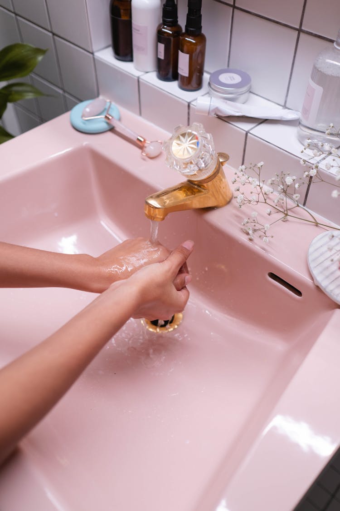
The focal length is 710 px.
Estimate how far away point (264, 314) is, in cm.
95.6
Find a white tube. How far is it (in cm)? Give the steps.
Pixel: (241, 109)
Edge pixels: (196, 105), (298, 115)
Size in the image = sqrt((298 - 196)^2 + (115 - 105)^2) = 102 px
Actual size: about 14.2 cm
Distance from the camera = focal length * actual size / size in the image = 710 * 14.2 / 102 = 98.8 cm
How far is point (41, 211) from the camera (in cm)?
107.4
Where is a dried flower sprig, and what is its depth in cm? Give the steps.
Pixel: (270, 197)
Edge pixels: (232, 179), (329, 227)
Size in the image = sqrt((329 - 232)^2 + (227 - 179)^2) = 108 px
Actual size: about 14.7 cm
Distance from the camera = focal length * actual size / size in the image = 710 * 14.7 / 108 = 96.6 cm
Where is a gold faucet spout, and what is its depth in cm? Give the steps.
Pixel: (191, 193)
Edge pixels: (145, 212), (226, 181)
Size in the image = sqrt((226 - 145)^2 + (212 - 181)^2) = 87 px
Actual size: about 11.2 cm
Distance from the camera = focal length * actual size / size in the image = 710 * 11.2 / 87 = 91.4 cm
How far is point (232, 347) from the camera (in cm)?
96.4
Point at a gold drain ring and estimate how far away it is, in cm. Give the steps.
Pixel: (163, 326)
Edge pixels: (145, 327), (181, 319)
Size in the image = sqrt((181 - 145)^2 + (327 - 319)^2) = 37 px
Actual size: about 5.2 cm
Distance from the camera = focal length * actual size / size in the image = 710 * 5.2 / 37 = 99.8 cm
